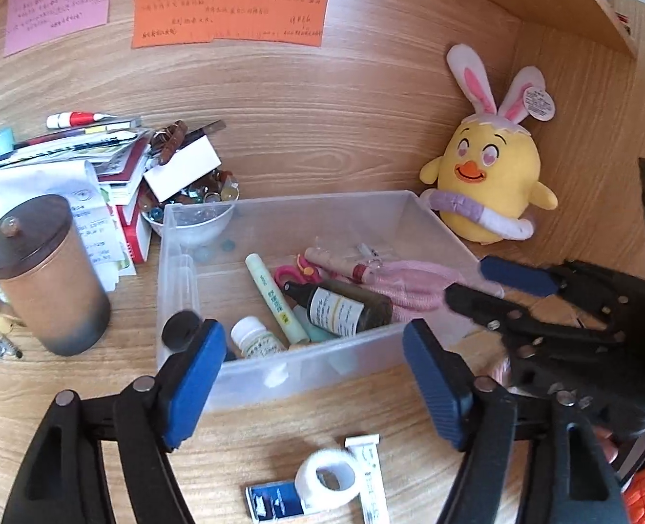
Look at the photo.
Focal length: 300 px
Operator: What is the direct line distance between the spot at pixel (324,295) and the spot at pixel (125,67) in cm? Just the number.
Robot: 30.8
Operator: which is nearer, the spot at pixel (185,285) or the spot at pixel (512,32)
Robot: spot at pixel (185,285)
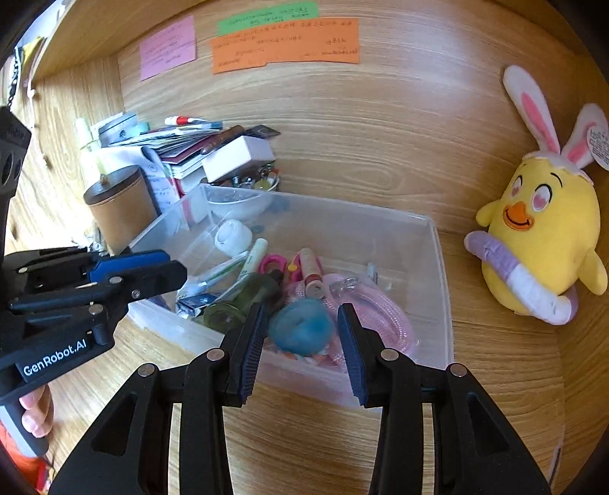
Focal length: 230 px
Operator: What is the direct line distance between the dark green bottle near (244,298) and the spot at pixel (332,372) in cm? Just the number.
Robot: 7.8
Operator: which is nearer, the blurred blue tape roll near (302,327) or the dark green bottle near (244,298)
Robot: blurred blue tape roll
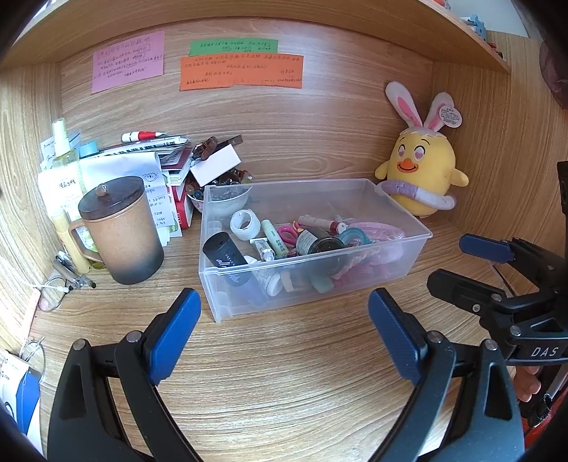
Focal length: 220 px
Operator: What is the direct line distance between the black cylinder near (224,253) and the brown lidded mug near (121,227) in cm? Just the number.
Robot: 12.6
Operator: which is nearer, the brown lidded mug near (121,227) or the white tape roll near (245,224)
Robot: brown lidded mug
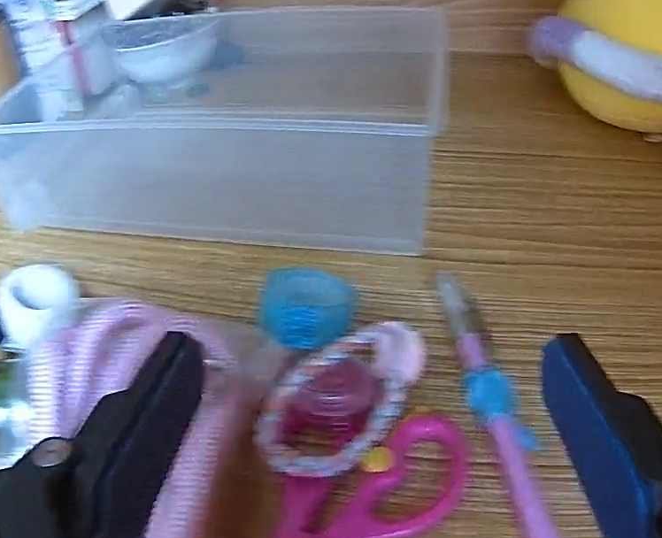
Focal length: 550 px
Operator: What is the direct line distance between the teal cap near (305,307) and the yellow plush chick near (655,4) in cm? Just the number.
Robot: 24.5
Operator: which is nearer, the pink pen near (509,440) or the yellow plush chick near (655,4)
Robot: pink pen
